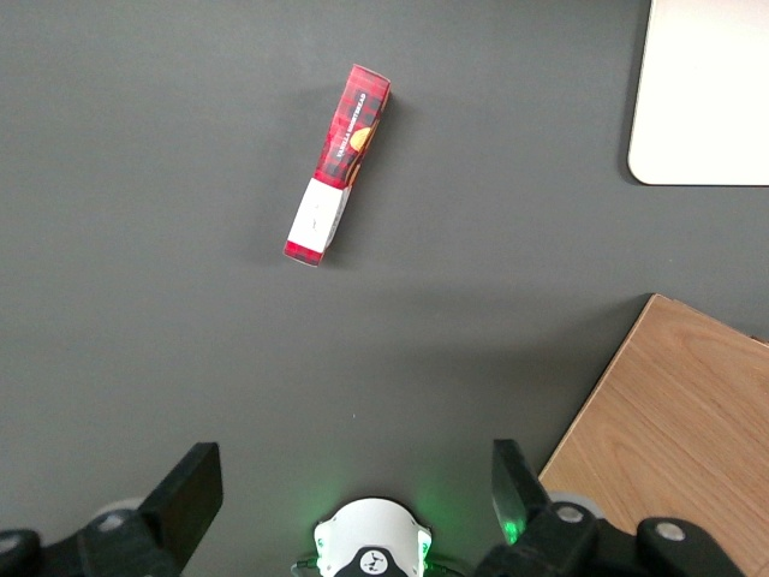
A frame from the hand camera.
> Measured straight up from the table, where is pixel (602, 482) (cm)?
approx. 11.7 centimetres
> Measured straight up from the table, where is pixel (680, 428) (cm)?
approx. 15.9 centimetres
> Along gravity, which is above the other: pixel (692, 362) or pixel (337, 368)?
pixel (692, 362)
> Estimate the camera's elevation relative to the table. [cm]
approx. 60.5 centimetres
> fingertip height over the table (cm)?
approx. 46.4 centimetres
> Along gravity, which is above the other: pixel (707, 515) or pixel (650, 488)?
pixel (707, 515)
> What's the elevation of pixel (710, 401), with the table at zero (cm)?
approx. 16.8 centimetres
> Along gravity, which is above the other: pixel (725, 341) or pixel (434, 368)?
pixel (725, 341)
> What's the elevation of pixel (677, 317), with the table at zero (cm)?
approx. 5.6 centimetres
